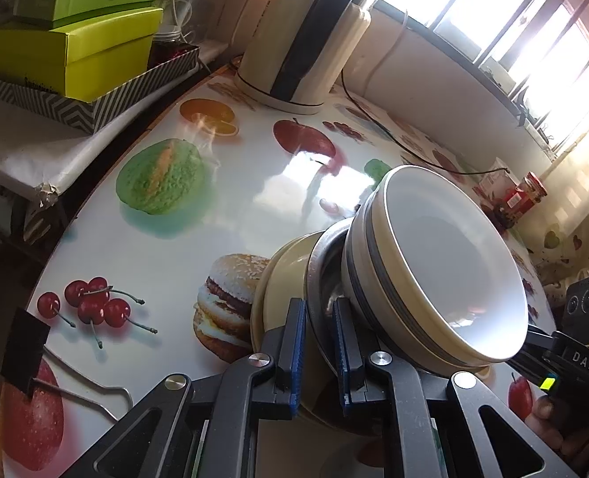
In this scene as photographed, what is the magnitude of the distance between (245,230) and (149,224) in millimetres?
74

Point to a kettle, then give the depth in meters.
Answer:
(299, 50), 0.229 meters

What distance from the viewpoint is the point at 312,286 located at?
0.402ft

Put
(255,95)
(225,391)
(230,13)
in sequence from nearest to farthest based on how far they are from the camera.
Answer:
(225,391) < (255,95) < (230,13)

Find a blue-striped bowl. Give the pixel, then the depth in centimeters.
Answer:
(434, 267), 14.7 centimeters

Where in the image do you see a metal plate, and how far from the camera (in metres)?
(325, 267), 0.131 metres

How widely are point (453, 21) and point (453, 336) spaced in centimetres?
71.7

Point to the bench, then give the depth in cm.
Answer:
[247,188], 23.4 cm

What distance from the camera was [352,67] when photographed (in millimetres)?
491

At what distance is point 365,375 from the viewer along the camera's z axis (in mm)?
73

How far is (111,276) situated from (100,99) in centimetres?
16.9

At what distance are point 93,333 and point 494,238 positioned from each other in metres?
0.253

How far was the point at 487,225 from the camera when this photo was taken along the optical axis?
14.2cm

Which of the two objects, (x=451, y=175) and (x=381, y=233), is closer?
(x=381, y=233)

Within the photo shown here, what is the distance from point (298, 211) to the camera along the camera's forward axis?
24.2 cm

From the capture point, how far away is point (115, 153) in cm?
21.8

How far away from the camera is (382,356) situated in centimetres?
7.6

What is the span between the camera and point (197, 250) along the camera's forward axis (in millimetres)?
182

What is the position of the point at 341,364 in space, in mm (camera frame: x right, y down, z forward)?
(14, 39, 78)

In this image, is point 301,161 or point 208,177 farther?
point 301,161

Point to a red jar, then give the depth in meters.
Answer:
[528,194], 0.404 meters

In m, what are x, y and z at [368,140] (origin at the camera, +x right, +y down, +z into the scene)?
(0.116, -0.156, 0.399)
